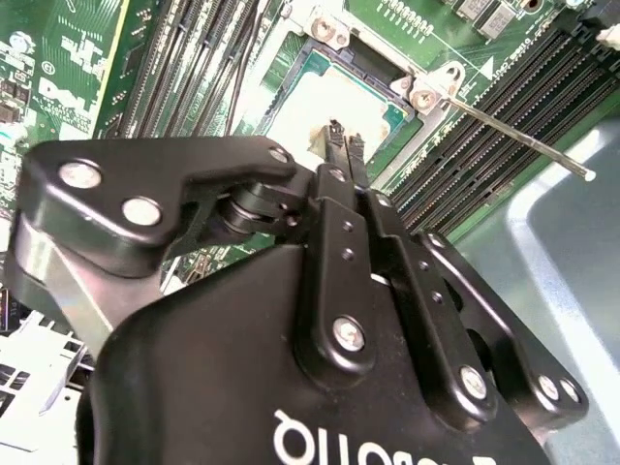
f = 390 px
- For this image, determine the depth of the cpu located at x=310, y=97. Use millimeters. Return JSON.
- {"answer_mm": 150}
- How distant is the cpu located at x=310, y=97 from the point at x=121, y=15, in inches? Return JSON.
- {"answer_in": 2.7}
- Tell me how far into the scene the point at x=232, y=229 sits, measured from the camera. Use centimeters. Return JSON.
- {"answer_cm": 11.4}
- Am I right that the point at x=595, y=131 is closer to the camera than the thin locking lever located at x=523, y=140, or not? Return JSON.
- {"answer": false}
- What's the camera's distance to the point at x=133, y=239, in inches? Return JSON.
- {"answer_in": 2.7}
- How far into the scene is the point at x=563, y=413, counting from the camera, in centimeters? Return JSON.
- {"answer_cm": 8.7}
